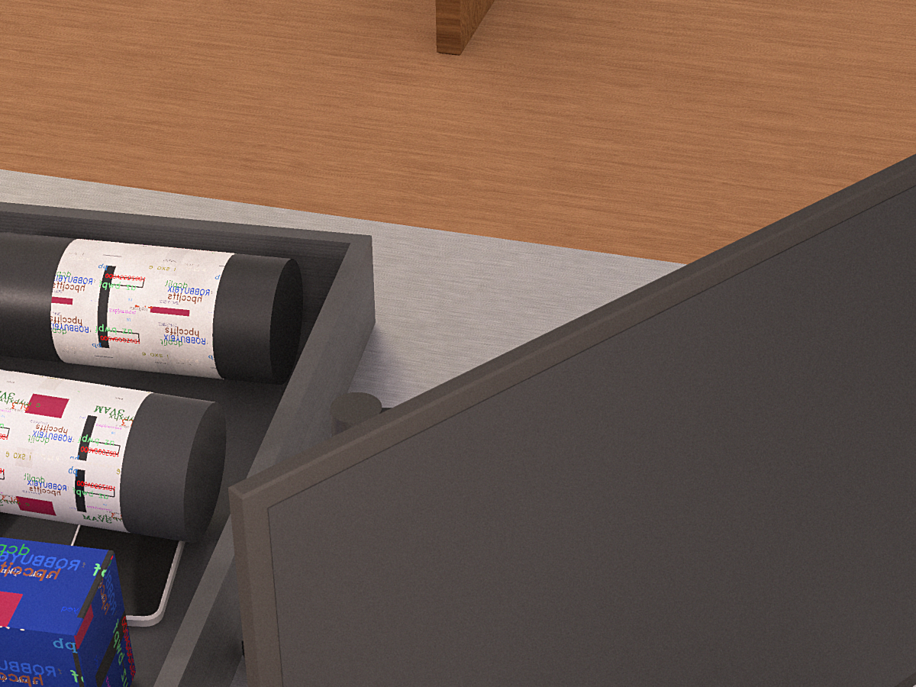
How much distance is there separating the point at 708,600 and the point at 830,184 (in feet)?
7.815

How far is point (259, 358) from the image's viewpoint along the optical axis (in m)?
1.332

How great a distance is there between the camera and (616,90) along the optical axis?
3.410m

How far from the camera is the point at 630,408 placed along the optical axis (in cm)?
73.4

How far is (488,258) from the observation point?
4.981ft

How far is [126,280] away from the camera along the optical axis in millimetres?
1342

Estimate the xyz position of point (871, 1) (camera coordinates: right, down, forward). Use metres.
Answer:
(0.776, -0.643, 3.696)

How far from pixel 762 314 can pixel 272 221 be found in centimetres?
85.1

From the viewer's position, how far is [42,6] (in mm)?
3718

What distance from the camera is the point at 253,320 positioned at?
4.342 ft

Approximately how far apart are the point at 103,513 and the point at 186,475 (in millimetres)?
61

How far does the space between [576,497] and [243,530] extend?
0.156 meters

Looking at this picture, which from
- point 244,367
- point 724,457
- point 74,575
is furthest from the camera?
point 244,367

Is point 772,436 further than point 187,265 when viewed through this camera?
No

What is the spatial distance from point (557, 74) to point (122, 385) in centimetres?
218.1

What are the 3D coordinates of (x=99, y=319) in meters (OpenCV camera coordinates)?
(-0.244, -0.016, 1.342)

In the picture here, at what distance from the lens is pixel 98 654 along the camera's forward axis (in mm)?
1070

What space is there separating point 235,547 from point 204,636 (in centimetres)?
45.2

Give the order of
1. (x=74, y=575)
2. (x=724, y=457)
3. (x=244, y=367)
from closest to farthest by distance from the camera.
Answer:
(x=724, y=457)
(x=74, y=575)
(x=244, y=367)

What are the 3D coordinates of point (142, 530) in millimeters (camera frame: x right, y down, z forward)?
(-193, 115, 1203)

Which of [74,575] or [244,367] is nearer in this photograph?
[74,575]

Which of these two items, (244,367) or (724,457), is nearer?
(724,457)

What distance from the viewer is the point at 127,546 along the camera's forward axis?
122.5 centimetres
